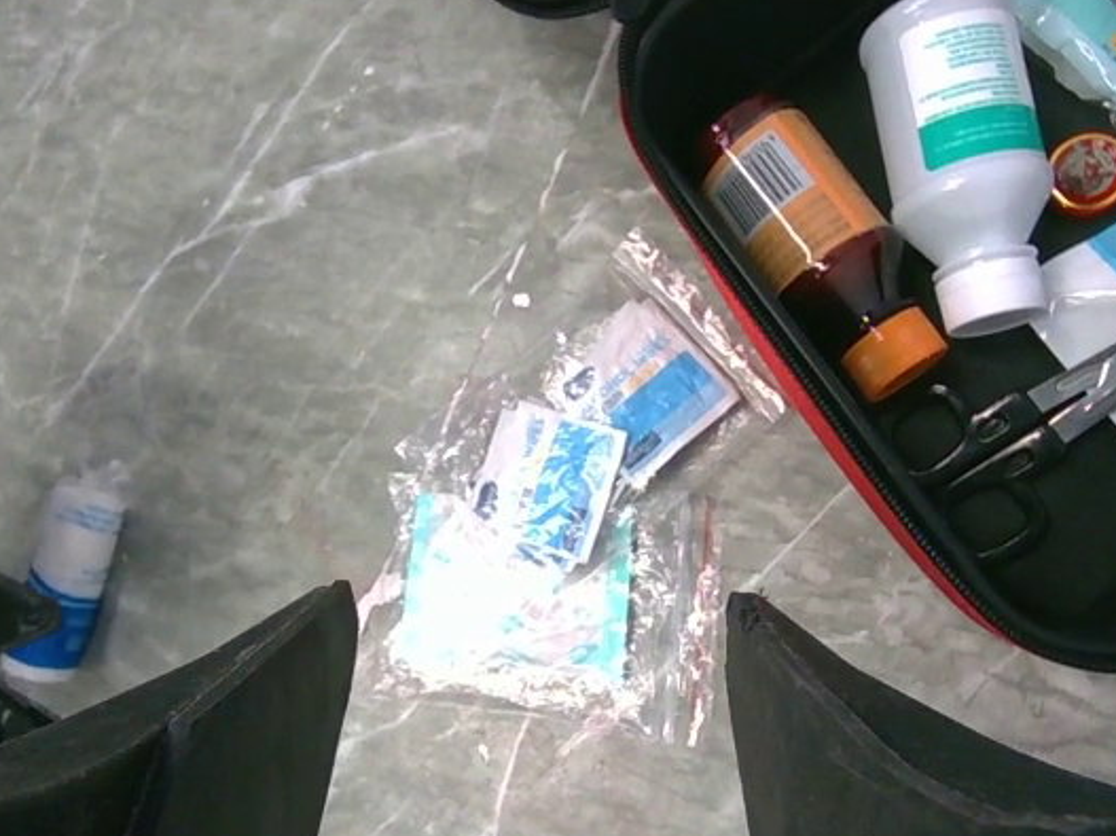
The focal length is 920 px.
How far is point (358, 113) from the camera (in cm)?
39.1
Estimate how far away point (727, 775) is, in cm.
32.3
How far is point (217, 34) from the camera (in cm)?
41.9
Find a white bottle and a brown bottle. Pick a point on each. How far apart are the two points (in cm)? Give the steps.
White bottle: at (943, 60), depth ≈ 26.6 cm
Brown bottle: at (824, 246), depth ≈ 27.4 cm
Gap in the image plane ≈ 6.2 cm
Depth gap = 27.4 - 26.6 = 0.8 cm
Straight-line distance = sqrt(gap in the image plane^2 + depth gap^2) = sqrt(6.2^2 + 0.8^2) = 6.3 cm
